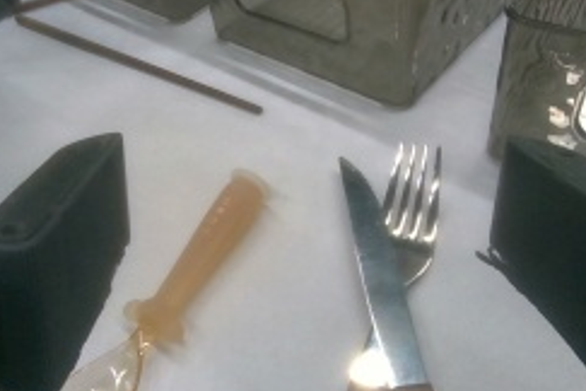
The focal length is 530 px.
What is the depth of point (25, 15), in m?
0.430
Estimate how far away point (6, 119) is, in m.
0.326
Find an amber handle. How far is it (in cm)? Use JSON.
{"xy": [157, 314], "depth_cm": 20.3}
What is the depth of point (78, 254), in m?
0.077
